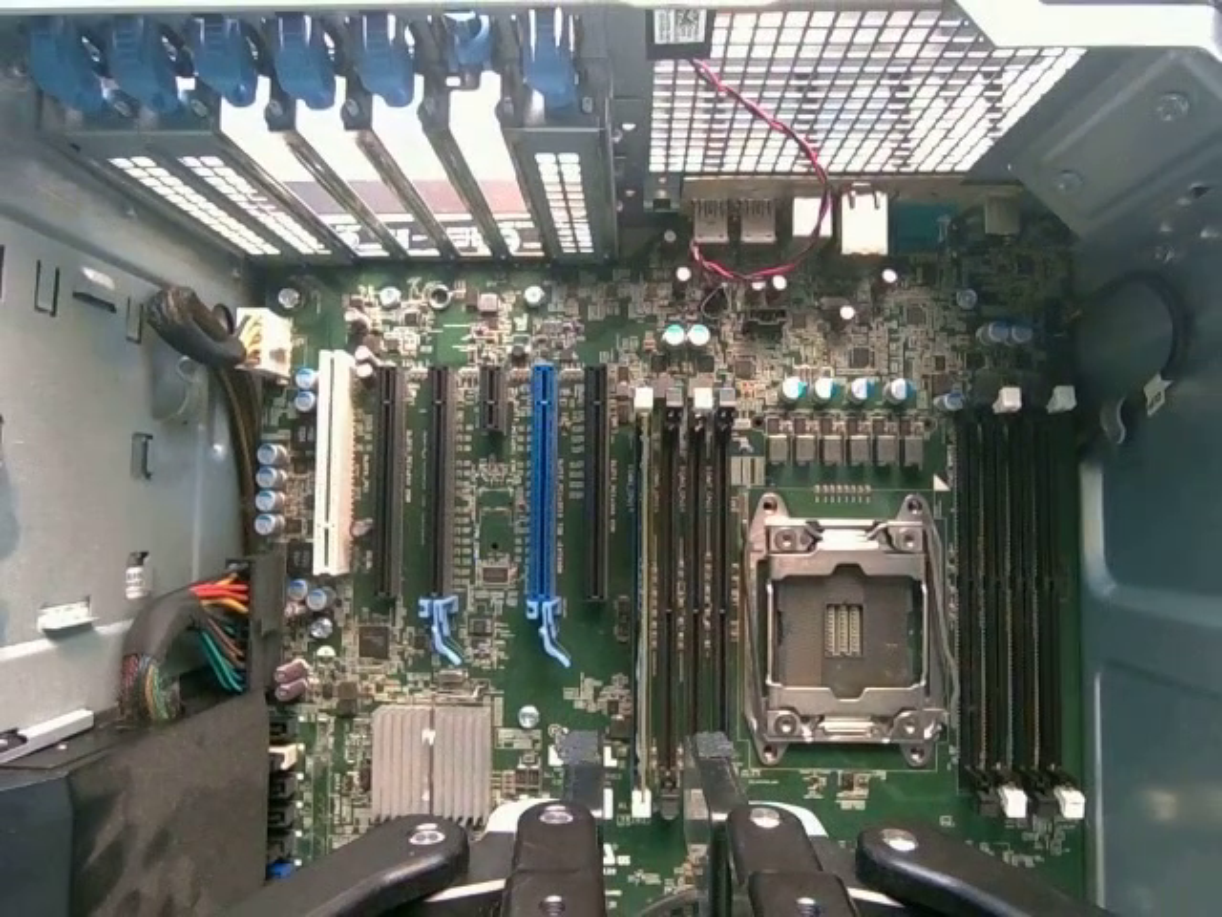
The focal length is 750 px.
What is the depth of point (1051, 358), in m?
0.293
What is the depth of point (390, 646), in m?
0.296
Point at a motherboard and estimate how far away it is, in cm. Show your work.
Location: (631, 507)
Endpoints: (289, 585), (1073, 552)
Apparent span = √((1073 - 289)² + (585 - 552)²) = 785 px
Real span ≈ 30.4 cm
Distance = focal length × real span / apparent span = 750 × 30.4 / 785 = 29.0 cm
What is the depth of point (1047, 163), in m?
0.233
